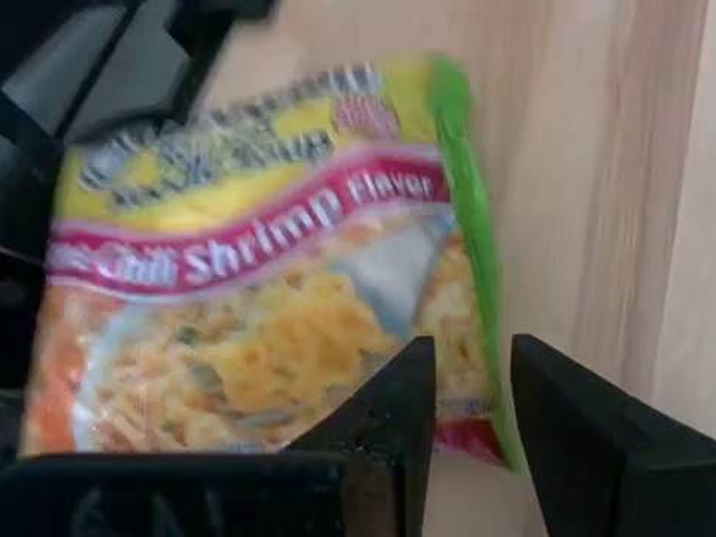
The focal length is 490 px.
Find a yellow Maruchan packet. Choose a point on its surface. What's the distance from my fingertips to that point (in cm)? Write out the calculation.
Where the fingertips would meet: pixel (471, 355), depth ≈ 10.9 cm
Yellow Maruchan packet: pixel (270, 246), depth ≈ 12.5 cm
Forward = object depth - fingertip depth = 12.5 - 10.9 = 1.6 cm
Right of the fingertips ≈ -5.0 cm
Down from the fingertips ≈ -2.5 cm
Total distance = √(forward² + right² + down²) = √(1.6² + (-5.0)² + (-2.5)²) = 5.8 cm
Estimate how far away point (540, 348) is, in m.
0.097
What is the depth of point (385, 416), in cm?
6.8
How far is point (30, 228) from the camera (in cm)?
15.5
